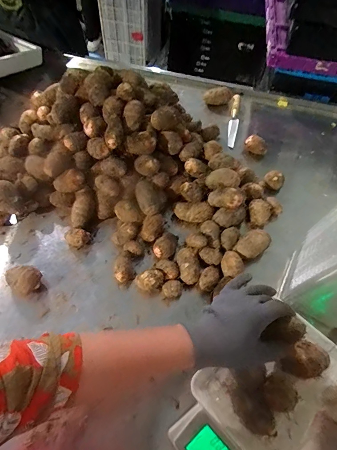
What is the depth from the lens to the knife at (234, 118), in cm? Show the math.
Opposite edges: (236, 94), (231, 149)
Physical size across the line of sight ≈ 16.0 cm
Size in pixels = √((236 - 231)² + (149 - 94)²) = 55 px
Focal length ≈ 300 px
Distance from the camera = focal length × physical size / size in pixels = 300 × 16.0 / 55 = 87.3 cm
